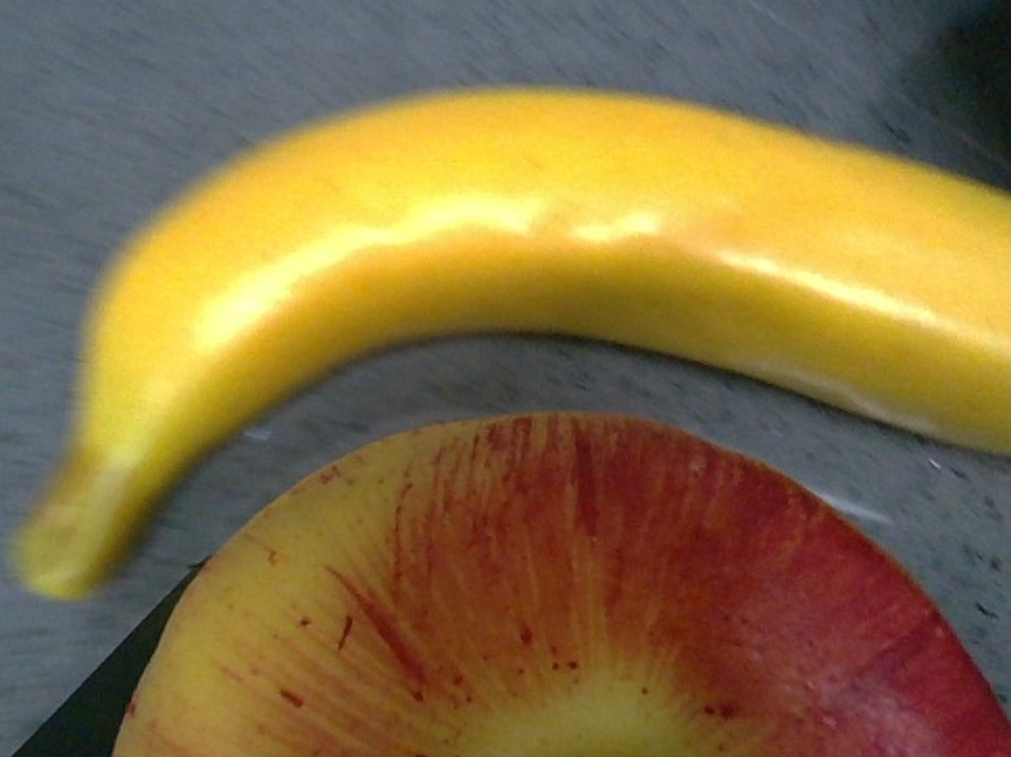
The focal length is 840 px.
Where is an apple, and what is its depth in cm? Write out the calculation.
Pixel: (511, 647)
Edges: (157, 649), (964, 649)
Apparent size = 964 - 157 = 807 px
Real size ≈ 6.0 cm
Distance = focal length × real size / apparent size = 840 × 6.0 / 807 = 6.2 cm
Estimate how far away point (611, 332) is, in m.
0.14
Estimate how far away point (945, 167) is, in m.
0.17
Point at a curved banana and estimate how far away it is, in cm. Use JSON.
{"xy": [872, 282], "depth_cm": 12.0}
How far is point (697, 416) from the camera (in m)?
0.15
